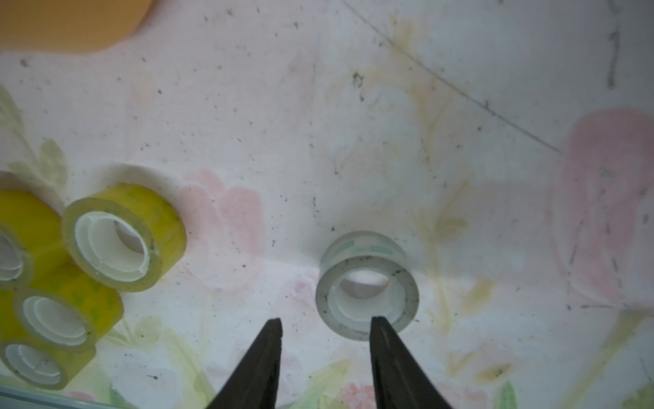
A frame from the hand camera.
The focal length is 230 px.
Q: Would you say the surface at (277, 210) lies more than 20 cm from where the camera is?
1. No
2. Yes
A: 1. No
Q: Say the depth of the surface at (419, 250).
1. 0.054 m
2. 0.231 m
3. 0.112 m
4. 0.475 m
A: 3. 0.112 m
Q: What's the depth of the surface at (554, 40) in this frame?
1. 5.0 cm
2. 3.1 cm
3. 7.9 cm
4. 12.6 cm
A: 3. 7.9 cm
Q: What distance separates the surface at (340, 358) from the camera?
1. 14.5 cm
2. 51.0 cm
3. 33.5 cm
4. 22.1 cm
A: 1. 14.5 cm
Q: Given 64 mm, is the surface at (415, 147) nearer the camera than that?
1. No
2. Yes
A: 1. No
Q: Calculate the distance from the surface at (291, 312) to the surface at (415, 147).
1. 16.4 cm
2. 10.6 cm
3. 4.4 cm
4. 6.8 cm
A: 2. 10.6 cm
